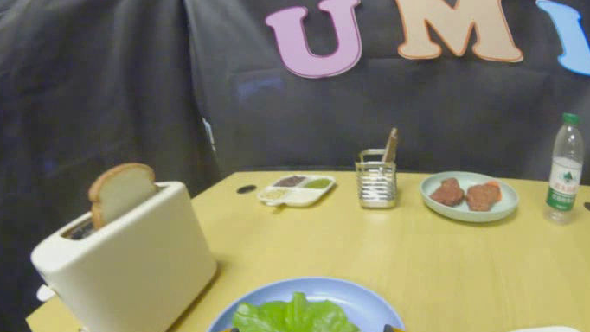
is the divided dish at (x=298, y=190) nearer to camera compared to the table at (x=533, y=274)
No
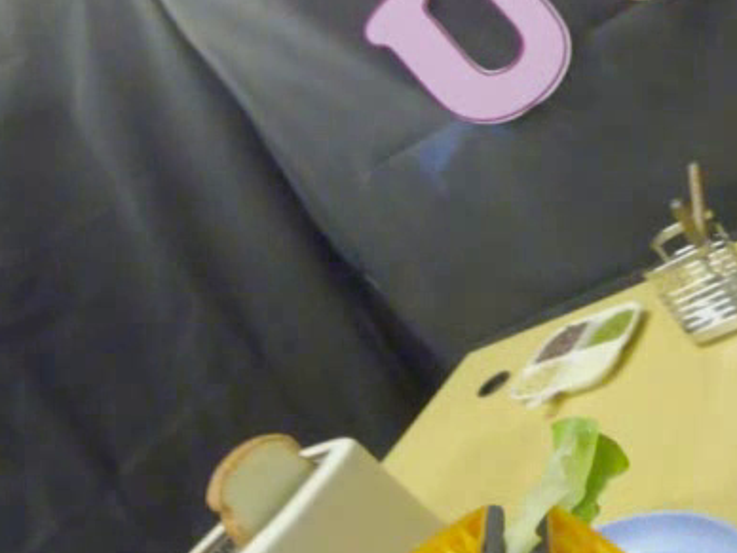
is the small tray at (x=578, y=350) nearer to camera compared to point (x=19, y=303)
Yes
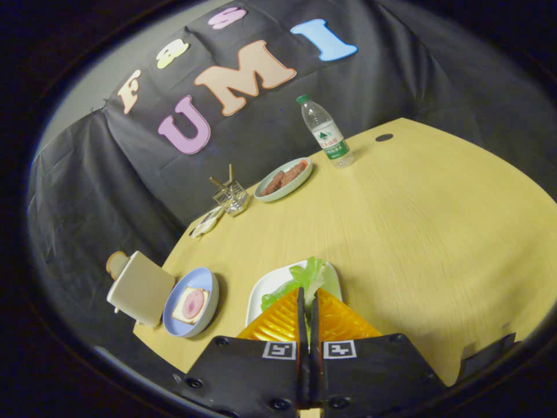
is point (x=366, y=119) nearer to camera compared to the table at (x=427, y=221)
No
